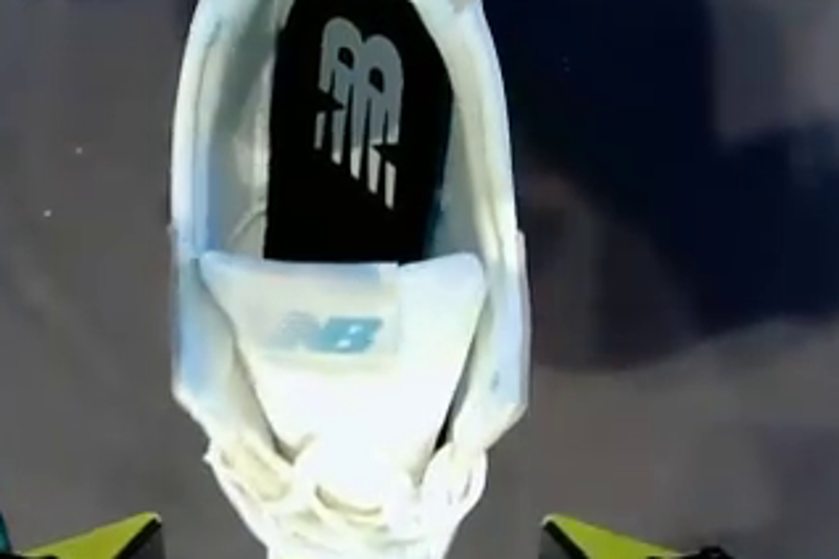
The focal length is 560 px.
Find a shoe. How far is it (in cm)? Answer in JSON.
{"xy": [349, 288], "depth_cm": 12.6}
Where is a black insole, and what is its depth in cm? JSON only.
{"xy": [362, 90], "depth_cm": 16.4}
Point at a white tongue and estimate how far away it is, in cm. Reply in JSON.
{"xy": [354, 352], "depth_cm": 13.2}
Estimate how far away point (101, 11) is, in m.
0.194
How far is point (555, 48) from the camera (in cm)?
19.1
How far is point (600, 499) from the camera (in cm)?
27.2
